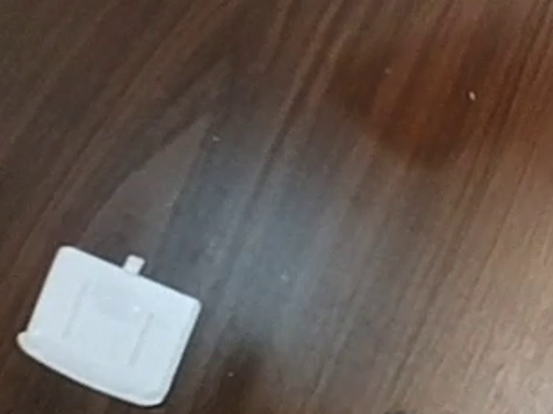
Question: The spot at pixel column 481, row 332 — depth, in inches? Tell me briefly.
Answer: About 7.0in from the camera.

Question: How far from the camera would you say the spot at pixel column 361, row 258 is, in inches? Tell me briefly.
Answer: Close to 7.3in.

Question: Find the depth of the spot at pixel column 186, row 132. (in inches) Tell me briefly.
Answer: Roughly 7.7in from the viewpoint.

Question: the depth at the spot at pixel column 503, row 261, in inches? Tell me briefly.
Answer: It's about 7.3in away.

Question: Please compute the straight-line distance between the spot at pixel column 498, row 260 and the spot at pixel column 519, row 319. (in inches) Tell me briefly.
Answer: My estimate is 0.8in.

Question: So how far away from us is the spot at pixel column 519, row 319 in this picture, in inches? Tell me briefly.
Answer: I'd estimate 7.1in.

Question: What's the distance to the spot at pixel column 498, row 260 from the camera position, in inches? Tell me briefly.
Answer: 7.3in.

